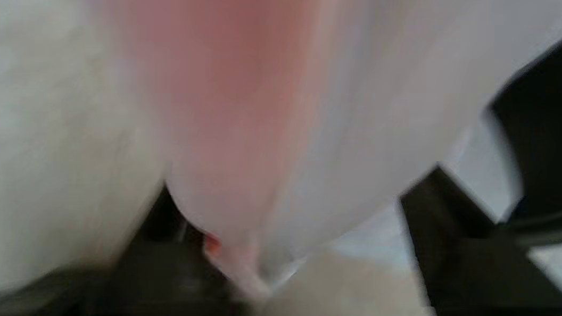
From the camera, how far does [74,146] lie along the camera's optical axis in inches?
20.41

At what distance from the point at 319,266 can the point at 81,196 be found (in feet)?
1.26

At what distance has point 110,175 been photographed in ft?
1.68

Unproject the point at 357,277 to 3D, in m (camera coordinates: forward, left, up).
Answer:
(0.519, -0.114, -0.179)

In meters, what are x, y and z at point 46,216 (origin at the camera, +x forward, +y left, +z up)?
(0.550, 0.384, -0.095)

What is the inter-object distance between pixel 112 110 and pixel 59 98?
99 millimetres

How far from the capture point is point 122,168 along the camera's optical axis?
50.5 centimetres

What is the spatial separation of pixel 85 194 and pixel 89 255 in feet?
0.33

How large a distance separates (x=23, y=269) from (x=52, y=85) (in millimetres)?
322

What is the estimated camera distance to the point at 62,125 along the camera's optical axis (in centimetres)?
52.0

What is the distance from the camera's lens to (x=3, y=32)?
1.689 ft

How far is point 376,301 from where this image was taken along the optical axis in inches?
20.54

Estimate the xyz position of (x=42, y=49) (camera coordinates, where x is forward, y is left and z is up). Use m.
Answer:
(0.508, 0.364, 0.166)

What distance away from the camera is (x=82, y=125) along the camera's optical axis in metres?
0.51

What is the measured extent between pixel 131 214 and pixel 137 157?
0.09 metres

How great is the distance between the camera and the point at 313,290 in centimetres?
53.7

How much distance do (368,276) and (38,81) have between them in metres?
0.59

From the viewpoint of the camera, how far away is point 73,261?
21.75 inches
